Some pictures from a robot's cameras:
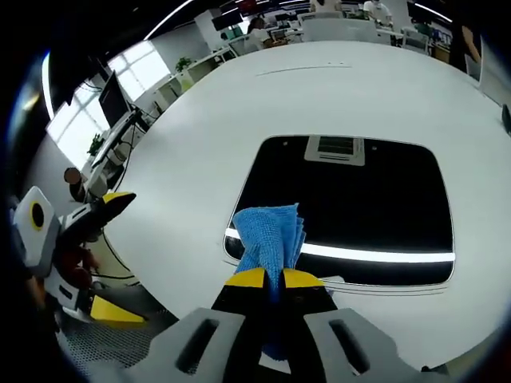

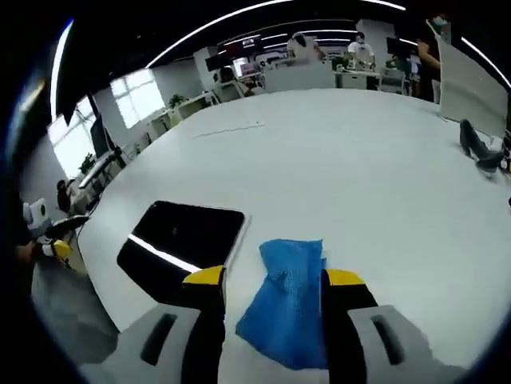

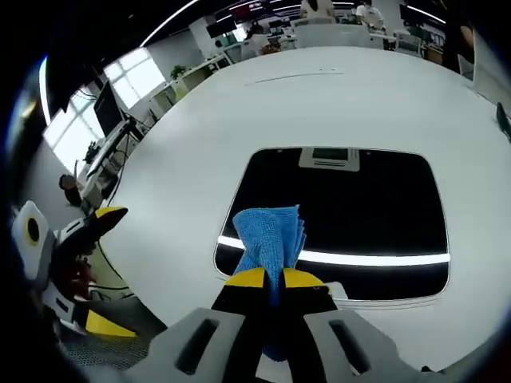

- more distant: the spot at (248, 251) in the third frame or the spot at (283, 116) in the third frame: The spot at (283, 116) in the third frame
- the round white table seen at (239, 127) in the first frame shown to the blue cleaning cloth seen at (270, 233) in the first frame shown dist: 8.8 inches
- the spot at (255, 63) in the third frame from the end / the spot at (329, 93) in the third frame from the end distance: 19.9 inches
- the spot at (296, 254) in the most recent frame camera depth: 5.0 inches
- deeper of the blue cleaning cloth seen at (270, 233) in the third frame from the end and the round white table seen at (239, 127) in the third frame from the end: The round white table
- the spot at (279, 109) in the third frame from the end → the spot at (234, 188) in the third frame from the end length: 6.8 inches
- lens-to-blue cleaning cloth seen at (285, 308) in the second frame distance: 4.3 inches
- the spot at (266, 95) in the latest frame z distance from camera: 13.9 inches
